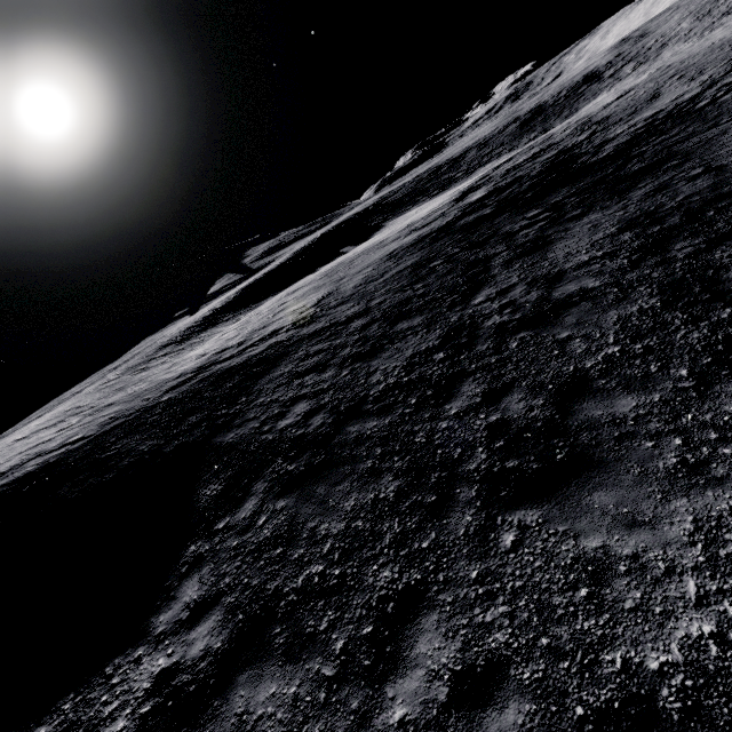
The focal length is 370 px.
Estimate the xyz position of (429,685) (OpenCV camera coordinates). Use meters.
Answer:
(0.63, 3.15, 3.61)

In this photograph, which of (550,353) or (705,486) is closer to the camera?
(705,486)

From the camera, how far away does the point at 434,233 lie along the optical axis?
1708 centimetres

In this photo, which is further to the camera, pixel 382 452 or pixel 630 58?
pixel 630 58

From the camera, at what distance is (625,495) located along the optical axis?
422 centimetres

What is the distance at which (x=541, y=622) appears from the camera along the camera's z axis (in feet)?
11.9

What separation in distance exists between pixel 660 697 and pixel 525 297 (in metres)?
7.36

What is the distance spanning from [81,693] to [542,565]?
21.9 ft

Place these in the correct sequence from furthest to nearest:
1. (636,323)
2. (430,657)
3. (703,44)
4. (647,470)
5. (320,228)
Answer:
(320,228) > (703,44) > (636,323) > (647,470) > (430,657)

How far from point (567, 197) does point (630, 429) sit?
1147cm

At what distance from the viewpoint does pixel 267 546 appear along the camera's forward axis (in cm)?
593

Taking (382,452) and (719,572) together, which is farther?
(382,452)

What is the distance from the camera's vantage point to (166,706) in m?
4.54

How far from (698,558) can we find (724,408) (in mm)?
2087

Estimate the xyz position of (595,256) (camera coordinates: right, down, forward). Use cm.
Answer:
(561, -267, 895)

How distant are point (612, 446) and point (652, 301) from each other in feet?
11.9

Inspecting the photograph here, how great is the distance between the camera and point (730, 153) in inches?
408

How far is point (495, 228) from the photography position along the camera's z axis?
13859mm

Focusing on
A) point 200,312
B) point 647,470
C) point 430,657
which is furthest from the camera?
point 200,312

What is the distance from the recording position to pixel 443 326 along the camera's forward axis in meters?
9.32

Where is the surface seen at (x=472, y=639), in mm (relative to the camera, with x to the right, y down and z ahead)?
(1097, 2811, 3756)

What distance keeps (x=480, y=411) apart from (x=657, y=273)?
4808 millimetres

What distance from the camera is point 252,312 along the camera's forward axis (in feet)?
78.1
